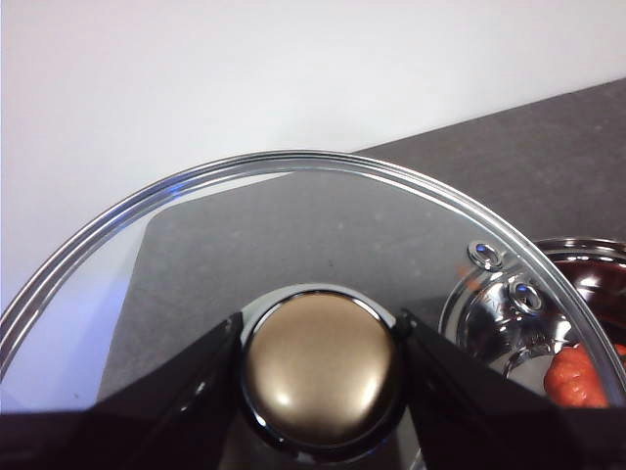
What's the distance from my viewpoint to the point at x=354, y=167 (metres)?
0.201 metres

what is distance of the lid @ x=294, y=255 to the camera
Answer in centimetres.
66.3 centimetres

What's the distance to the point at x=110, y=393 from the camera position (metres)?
0.585 metres

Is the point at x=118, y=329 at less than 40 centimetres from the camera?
no

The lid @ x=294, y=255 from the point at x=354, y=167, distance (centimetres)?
46.9 centimetres

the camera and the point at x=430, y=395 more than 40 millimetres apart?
yes

